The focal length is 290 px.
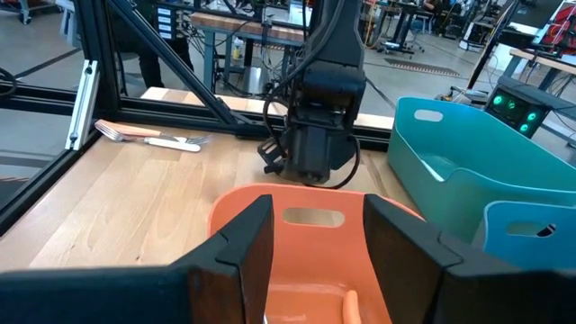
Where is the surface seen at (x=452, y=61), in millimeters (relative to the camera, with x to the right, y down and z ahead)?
(2786, -1640, 4885)

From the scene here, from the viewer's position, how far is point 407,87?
3595 mm

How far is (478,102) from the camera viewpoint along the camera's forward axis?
3425mm

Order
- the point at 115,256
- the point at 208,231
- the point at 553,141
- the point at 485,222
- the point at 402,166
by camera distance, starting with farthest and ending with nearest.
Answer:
1. the point at 553,141
2. the point at 402,166
3. the point at 115,256
4. the point at 485,222
5. the point at 208,231

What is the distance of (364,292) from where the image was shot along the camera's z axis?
30.4 cm

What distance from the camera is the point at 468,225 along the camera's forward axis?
366mm

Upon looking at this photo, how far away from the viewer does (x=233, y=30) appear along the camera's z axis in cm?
163.4

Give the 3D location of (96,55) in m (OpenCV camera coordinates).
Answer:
(-0.303, -0.166, 0.464)

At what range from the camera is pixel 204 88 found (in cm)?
51.7

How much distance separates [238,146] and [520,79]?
3949 mm

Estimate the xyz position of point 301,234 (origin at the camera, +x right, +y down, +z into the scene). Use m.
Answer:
(0.015, 0.072, 0.280)

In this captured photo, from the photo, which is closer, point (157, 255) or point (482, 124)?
point (157, 255)

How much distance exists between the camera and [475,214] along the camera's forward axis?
0.353 meters

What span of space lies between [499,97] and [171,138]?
3.519 meters

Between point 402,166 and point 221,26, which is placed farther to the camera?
point 221,26

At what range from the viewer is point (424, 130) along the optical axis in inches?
22.73

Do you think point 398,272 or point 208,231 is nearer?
point 398,272

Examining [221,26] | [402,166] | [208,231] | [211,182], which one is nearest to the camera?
[208,231]

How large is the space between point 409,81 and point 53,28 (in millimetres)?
4470

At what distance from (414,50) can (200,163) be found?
5.513 m

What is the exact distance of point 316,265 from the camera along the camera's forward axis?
29.7 cm

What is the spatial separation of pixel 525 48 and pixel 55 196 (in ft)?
13.664

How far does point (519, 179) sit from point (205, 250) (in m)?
0.553
